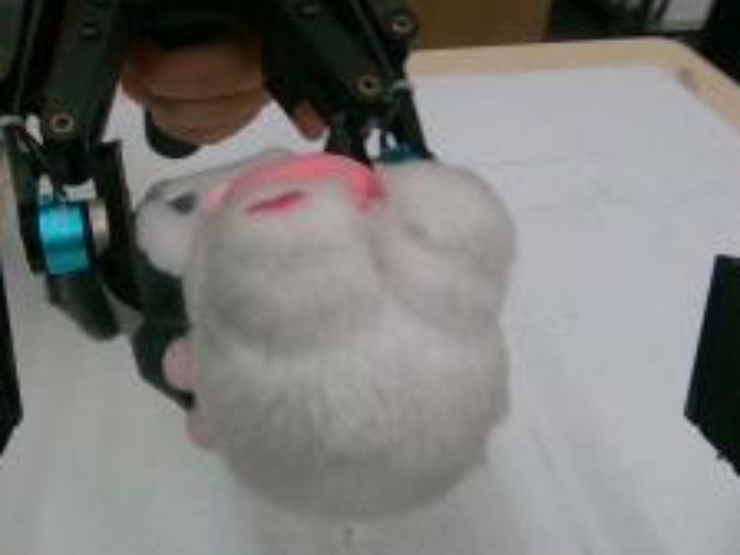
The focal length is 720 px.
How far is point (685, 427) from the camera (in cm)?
31.1
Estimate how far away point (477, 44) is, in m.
1.964
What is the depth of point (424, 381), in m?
0.092
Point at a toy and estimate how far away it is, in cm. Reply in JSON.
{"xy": [341, 341], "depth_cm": 9.1}
